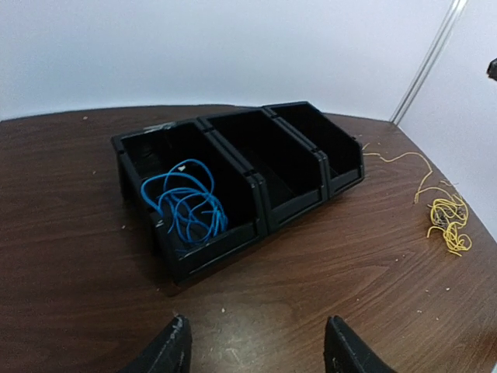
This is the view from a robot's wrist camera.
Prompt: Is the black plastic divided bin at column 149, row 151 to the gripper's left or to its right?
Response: left

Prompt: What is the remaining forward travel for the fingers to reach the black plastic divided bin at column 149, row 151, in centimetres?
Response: 24.8 cm

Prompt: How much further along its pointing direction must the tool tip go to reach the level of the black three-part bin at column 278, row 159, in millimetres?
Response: 333 mm

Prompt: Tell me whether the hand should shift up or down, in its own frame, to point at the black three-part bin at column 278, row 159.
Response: down

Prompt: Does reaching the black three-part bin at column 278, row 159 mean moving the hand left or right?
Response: right

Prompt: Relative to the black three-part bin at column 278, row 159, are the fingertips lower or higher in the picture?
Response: lower

